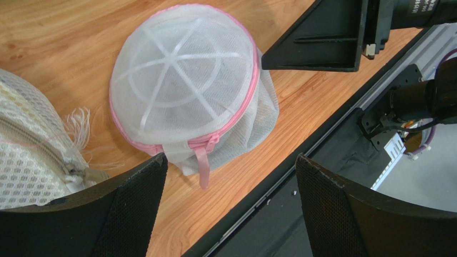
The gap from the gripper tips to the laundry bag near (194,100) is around 7.6 centimeters.
